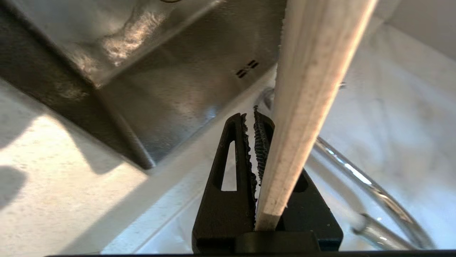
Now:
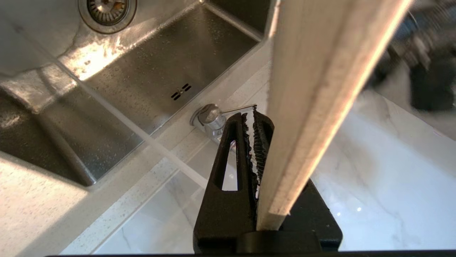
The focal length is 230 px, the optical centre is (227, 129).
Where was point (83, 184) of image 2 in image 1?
[142, 166]
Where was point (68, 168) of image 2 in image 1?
[127, 147]
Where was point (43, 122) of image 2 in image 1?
[102, 98]
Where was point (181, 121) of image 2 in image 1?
[246, 103]
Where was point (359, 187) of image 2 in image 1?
out of view
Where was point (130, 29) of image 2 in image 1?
out of view
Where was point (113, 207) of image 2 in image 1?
[168, 194]
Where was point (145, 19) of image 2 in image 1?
out of view
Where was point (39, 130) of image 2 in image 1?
[98, 106]
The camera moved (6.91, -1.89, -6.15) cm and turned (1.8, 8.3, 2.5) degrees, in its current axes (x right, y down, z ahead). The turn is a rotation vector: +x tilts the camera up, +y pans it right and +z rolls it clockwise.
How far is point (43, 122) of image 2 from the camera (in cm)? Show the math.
Match in image 1: (102, 98)
Lens distortion: small
With the camera's turn undone = (102, 98) rotated by (-1.8, -8.3, -2.5) degrees = (54, 109)
Shift in y = 109 - 122 = -13 px
Pixels from centre = 109 - 129 = -20 px
Depth = (focal length * move down - pixels from centre * move ahead) / shift = (230 * (-1.89) - (-20) * (-6.15)) / (-13) = (-434.7 - 123) / (-13) = -557.7 / (-13) = 42.9 cm
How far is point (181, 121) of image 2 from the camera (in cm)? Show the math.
Match in image 1: (246, 103)
Lens distortion: small
With the camera's turn undone = (246, 103) rotated by (-1.8, -8.3, -2.5) degrees = (212, 110)
Shift in x = 212 - 181 = 31 px
Pixels from centre = 212 - 227 = -15 px
Depth = (focal length * move right - pixels from centre * move ahead) / shift = (230 * 6.91 - (-15) * (-6.15)) / 31 = (1589.3 - 92.25) / 31 = 1497.05 / 31 = 48.3 cm
